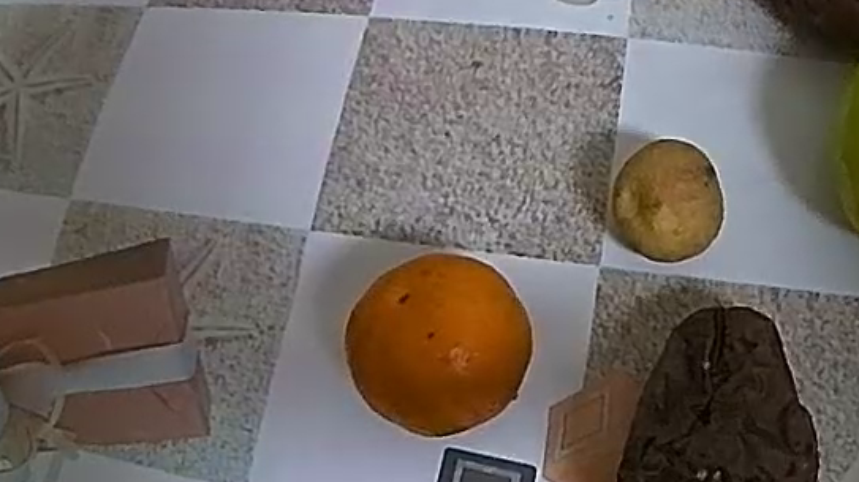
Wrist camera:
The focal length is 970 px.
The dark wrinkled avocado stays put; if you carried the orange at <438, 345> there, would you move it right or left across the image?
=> Right
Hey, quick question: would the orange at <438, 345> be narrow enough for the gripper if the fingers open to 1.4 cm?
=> No
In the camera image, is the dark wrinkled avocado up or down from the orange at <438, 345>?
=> Down
